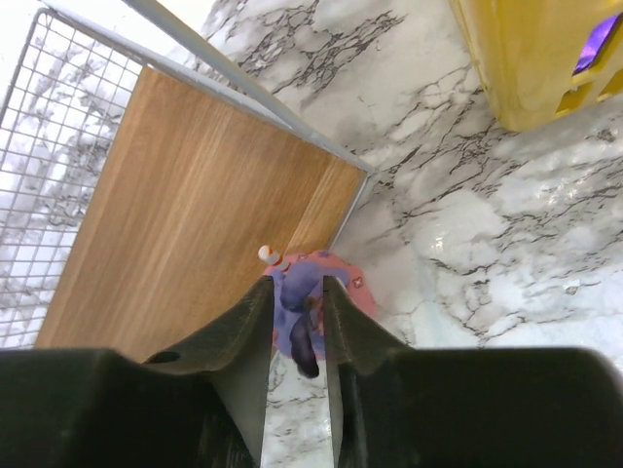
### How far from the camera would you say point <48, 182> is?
I'd estimate 0.336m.

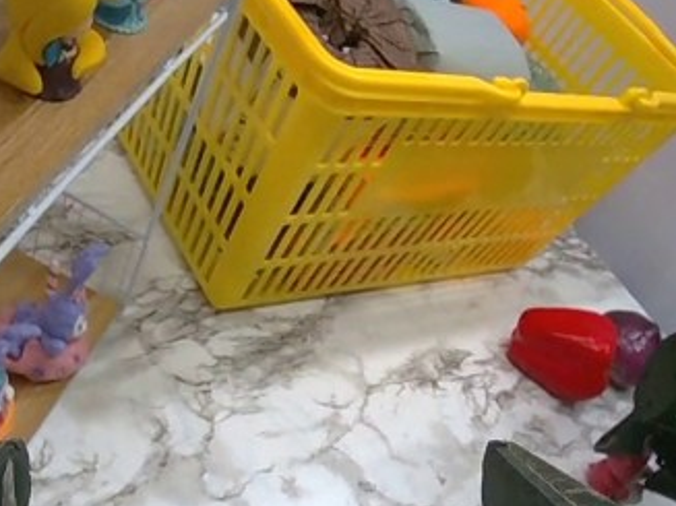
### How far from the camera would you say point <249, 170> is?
I'd estimate 0.539m.

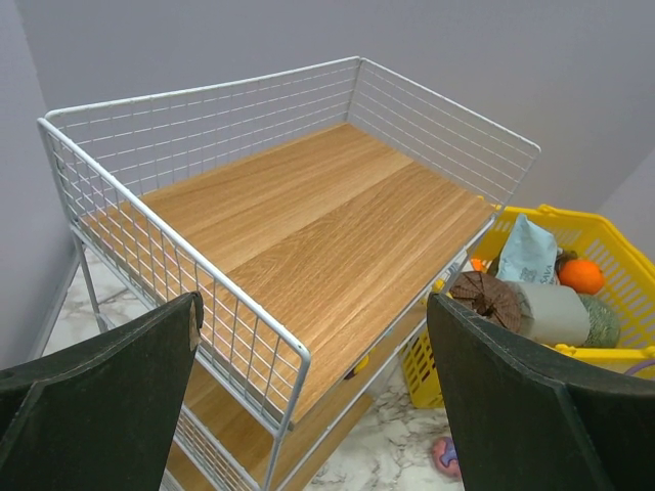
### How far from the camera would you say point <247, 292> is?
I'd estimate 0.244m.

